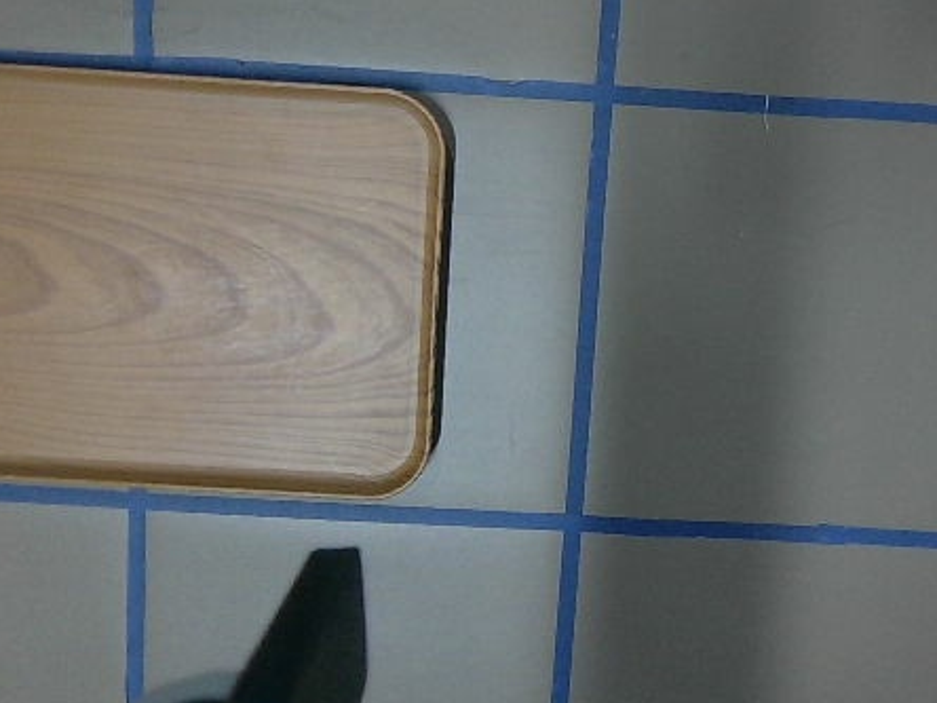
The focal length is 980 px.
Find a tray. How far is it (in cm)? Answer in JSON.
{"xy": [167, 277], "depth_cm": 52.2}
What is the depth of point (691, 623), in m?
0.556
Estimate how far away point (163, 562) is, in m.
0.543
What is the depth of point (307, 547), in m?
0.545
